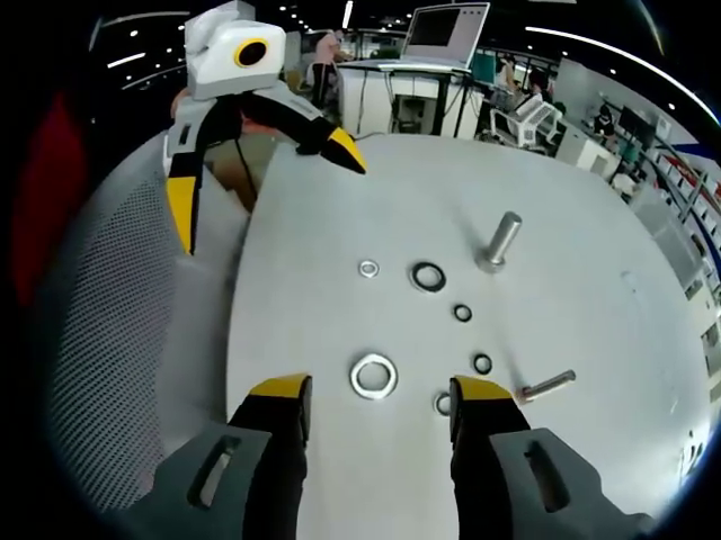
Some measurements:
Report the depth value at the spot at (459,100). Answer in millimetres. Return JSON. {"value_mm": 1425}
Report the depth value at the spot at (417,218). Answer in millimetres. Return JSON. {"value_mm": 277}
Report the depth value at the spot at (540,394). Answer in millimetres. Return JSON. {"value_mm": 128}
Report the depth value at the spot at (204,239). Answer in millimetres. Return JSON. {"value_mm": 204}
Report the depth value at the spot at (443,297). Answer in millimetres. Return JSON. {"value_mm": 210}
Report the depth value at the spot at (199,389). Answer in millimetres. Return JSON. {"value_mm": 156}
